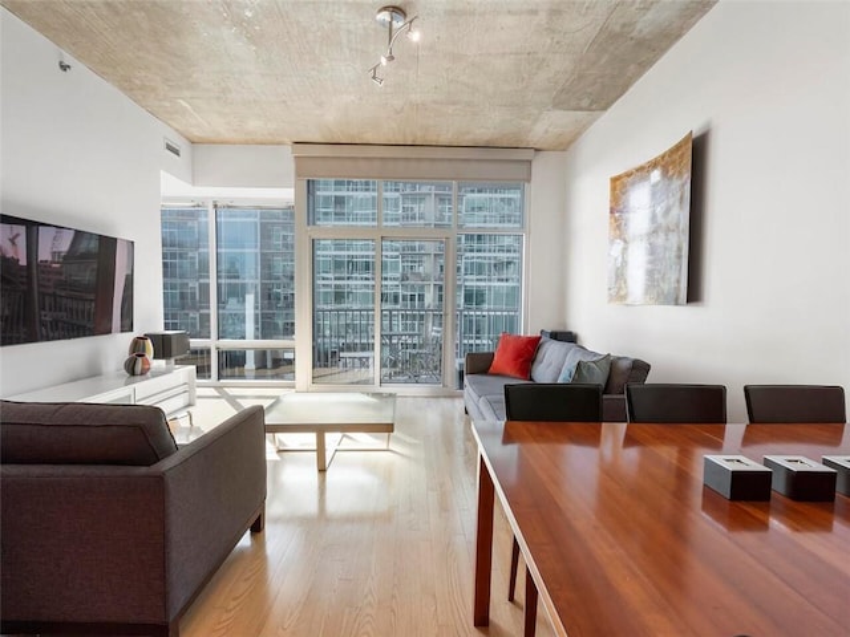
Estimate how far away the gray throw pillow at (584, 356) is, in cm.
334.0
